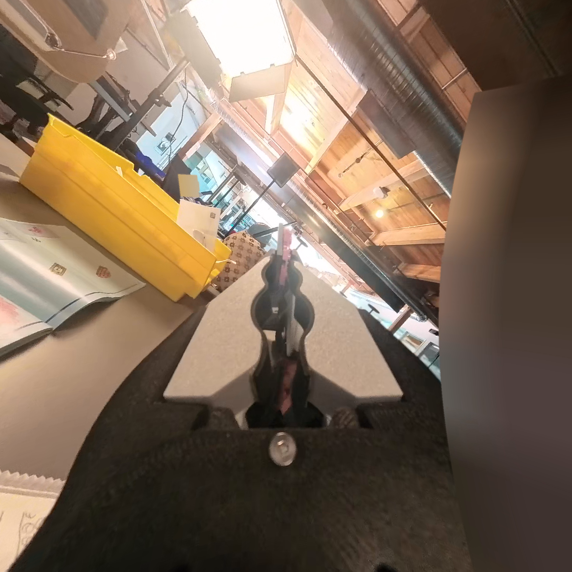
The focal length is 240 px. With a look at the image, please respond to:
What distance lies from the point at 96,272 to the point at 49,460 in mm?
228

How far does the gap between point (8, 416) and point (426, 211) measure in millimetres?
5101

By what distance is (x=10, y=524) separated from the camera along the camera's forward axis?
9.4cm

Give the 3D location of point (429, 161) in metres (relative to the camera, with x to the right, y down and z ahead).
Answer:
(1.370, -1.188, 2.293)

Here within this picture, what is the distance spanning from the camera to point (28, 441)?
0.386 feet

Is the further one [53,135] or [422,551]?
[53,135]

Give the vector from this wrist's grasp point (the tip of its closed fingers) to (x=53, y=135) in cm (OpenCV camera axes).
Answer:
(-30.8, -18.4, 16.5)

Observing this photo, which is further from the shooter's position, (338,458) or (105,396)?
(105,396)

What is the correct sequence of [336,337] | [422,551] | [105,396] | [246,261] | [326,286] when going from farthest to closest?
1. [246,261]
2. [105,396]
3. [326,286]
4. [336,337]
5. [422,551]

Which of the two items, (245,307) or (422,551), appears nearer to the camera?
(422,551)

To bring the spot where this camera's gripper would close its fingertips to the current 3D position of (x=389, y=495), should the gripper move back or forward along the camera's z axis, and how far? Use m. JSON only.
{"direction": "back", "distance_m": 0.108}

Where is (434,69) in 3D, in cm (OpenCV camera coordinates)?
(152.4, -222.3, 246.2)

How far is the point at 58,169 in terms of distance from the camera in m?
0.33

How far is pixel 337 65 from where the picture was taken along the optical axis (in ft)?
10.44

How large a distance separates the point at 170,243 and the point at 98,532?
14.44 inches

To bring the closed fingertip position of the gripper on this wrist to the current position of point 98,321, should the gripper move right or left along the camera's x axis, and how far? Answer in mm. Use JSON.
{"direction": "left", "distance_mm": 175}

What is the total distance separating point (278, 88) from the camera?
701 mm

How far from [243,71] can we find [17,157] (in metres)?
0.66

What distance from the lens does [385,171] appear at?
4.22 m

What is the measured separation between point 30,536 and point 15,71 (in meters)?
3.14

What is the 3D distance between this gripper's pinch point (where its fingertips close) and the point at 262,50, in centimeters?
83.8

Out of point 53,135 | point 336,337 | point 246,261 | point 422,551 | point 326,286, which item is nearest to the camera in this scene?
point 422,551

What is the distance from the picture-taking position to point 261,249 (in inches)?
26.96

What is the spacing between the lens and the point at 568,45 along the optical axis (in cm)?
157.6

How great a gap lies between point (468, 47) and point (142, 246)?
8.425ft

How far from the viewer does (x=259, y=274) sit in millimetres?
116

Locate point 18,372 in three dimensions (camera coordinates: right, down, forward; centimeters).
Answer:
(-15.5, 5.0, 14.0)
